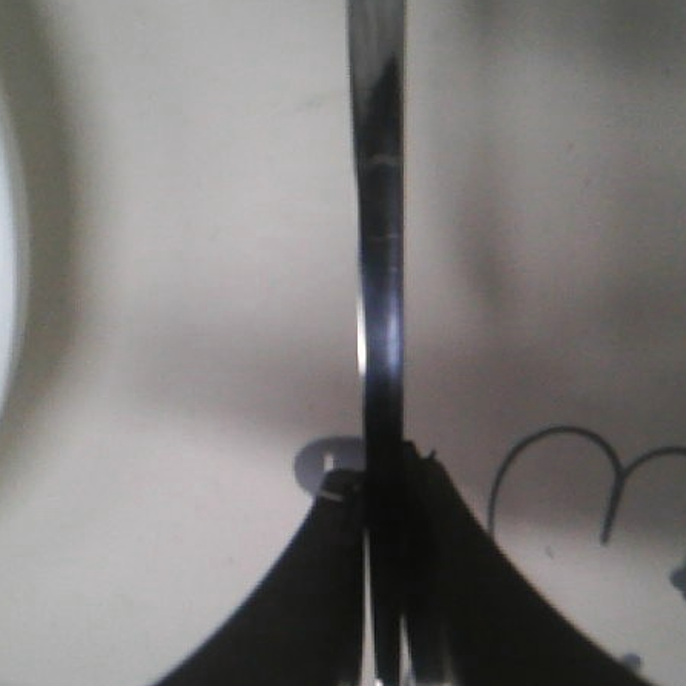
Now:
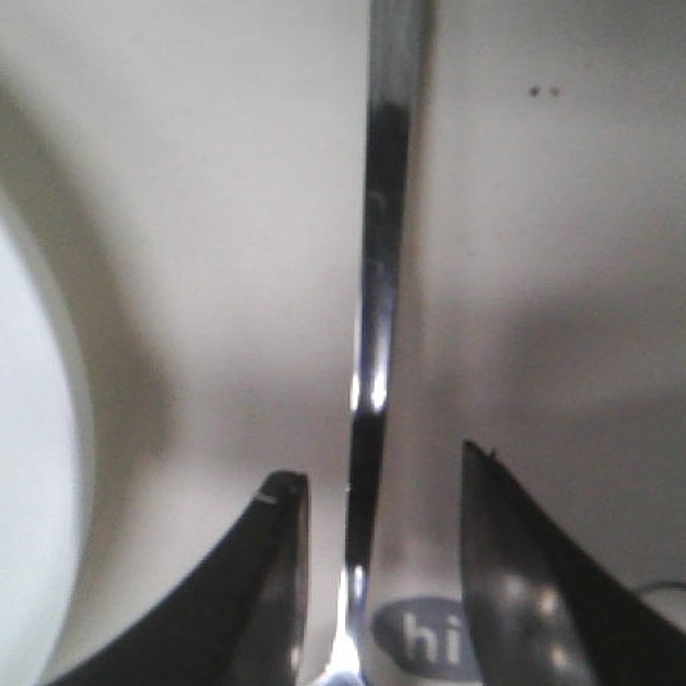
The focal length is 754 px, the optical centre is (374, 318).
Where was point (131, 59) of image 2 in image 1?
out of view
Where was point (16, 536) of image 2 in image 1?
out of view
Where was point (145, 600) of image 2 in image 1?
[73, 423]
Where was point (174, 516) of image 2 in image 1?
[106, 343]
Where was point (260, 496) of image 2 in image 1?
on the gripper
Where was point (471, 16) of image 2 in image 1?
out of view
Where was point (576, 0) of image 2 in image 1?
out of view
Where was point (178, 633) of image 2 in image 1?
on the gripper
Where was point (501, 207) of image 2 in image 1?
[436, 60]
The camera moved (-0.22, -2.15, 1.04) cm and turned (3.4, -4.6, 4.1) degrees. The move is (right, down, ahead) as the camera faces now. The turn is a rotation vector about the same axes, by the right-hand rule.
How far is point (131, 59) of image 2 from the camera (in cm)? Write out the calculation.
Match in image 1: out of view, so can't triangulate
Depth by eye: about 13.8 cm
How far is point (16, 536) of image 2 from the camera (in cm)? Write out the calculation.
Match in image 1: out of view, so can't triangulate
Depth by eye: about 15.3 cm
